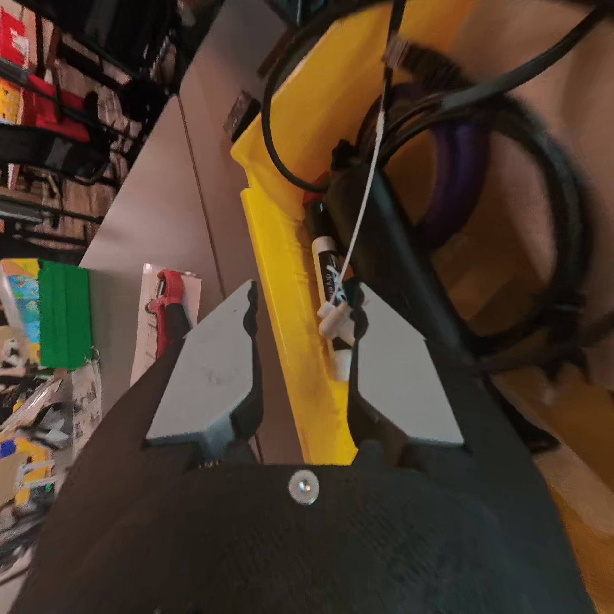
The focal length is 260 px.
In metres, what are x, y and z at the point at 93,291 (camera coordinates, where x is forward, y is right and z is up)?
(0.711, -0.589, 0.044)

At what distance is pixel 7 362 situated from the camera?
0.930 metres

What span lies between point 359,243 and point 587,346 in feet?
0.336

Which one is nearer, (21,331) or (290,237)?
(290,237)

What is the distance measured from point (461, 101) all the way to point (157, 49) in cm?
215.0

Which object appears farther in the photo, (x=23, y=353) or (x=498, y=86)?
(x=23, y=353)

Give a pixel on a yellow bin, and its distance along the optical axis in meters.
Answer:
(282, 232), 0.184 meters

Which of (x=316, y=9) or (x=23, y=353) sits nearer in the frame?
(x=316, y=9)

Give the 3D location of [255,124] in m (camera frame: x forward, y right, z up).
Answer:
(0.166, -0.033, 0.117)

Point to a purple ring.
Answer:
(461, 186)

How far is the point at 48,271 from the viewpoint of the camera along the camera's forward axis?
66.6 centimetres

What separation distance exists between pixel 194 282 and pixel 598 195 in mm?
408

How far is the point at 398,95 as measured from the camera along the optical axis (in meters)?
0.138

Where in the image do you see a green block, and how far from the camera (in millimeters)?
(65, 315), 672 millimeters

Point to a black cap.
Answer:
(317, 221)

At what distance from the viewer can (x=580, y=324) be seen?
9.8 cm

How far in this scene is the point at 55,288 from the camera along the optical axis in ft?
2.198

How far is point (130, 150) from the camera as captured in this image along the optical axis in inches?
81.98

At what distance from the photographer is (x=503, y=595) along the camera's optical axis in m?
0.038

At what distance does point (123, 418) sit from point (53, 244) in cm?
538.0

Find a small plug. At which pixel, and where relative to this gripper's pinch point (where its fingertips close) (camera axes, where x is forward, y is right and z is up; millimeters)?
[334, 320], offset (-5, 16, -22)

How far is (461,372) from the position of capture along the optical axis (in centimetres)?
7.9
